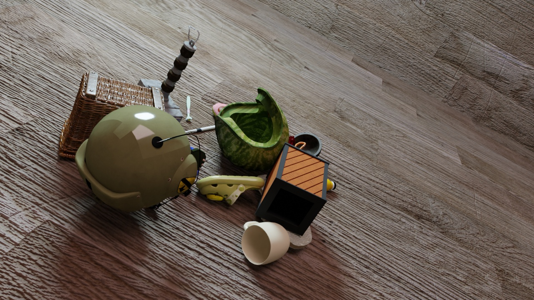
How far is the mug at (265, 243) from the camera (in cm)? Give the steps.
Edge pixels: (241, 243), (290, 243)
True size ~ 12.3 cm
Size in pixels = 290 - 241 = 49 px
Focal length ~ 380 px
Depth = focal length * true size / size in pixels = 380 * 12.3 / 49 = 95.4 cm
